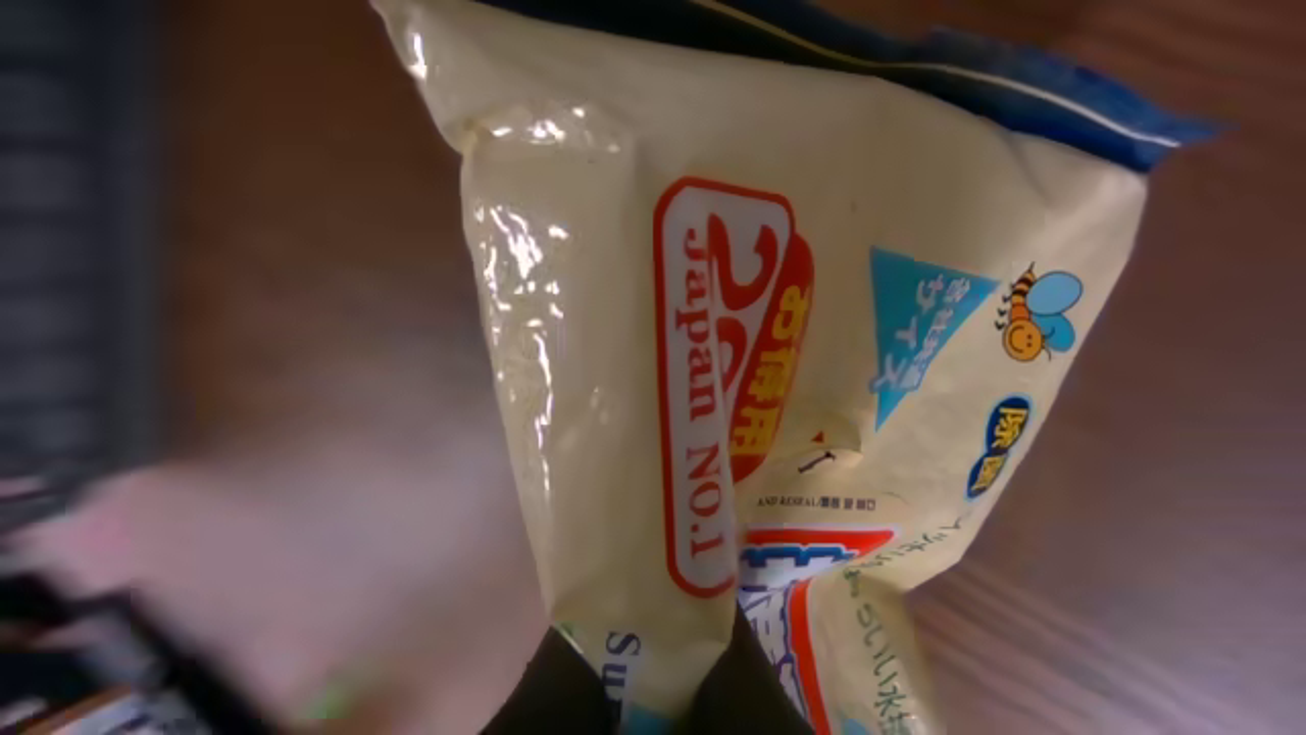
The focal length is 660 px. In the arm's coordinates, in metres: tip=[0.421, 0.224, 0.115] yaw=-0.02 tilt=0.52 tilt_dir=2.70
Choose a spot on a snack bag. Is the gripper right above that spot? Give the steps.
Snack bag: at (819, 388)
Going straight down, the gripper lands at: (732, 515)
Error right in the image ≈ 0.013 m
Error up in the image ≈ 0.024 m
Image right, in the arm's axes = (cos(yaw), sin(yaw)) = (cos(-0.02), sin(-0.02)) = (1.000, -0.020)
Image up, in the arm's axes = (-sin(yaw), cos(yaw)) = (0.020, 1.000)
Move = error right * image right + error up * image up = 0.013 * (1.000, -0.020) + 0.024 * (0.020, 1.000) = (0.013, 0.024) m
Target = tip + move = (0.421, 0.224) + (0.013, 0.024) = (0.434, 0.248) m
Distance to move = sqrt(0.013^2 + 0.024^2) = 0.027 m
Lined up (within 0.02 m)? 0.027 >= 0.02, so no
